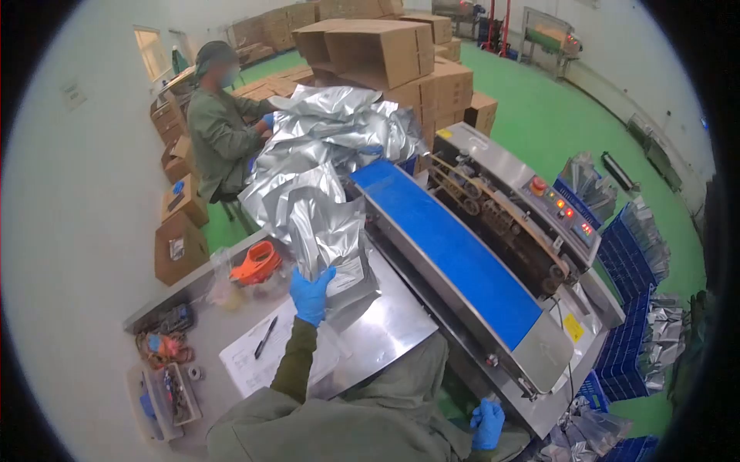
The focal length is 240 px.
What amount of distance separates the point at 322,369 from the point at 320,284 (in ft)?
0.807

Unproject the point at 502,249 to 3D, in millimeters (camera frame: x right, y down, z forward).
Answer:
(417, 39, 610)

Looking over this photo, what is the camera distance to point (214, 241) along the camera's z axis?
1.490 meters

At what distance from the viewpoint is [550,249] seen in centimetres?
41.0

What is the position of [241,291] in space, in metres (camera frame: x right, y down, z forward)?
(-0.381, 0.179, 0.678)

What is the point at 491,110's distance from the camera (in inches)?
53.93

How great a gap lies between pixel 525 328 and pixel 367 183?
1.837ft

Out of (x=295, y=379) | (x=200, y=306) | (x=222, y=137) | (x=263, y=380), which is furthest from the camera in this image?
(x=222, y=137)

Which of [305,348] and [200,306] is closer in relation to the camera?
[305,348]

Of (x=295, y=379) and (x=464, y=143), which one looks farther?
(x=464, y=143)

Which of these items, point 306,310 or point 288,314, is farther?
point 288,314

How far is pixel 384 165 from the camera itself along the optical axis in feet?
2.325

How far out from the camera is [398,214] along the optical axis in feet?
1.988

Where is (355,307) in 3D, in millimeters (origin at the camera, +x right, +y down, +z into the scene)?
(-14, 194, 625)

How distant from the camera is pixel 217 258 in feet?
1.952

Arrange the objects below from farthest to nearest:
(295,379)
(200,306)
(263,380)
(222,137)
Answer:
(222,137)
(200,306)
(263,380)
(295,379)

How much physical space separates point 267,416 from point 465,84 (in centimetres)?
155.0

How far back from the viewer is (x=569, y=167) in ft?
3.205

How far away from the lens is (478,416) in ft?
1.133

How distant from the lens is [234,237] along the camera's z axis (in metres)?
1.480

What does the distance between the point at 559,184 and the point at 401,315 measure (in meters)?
1.390

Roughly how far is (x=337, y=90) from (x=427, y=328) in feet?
2.436

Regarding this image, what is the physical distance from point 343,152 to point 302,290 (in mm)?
505
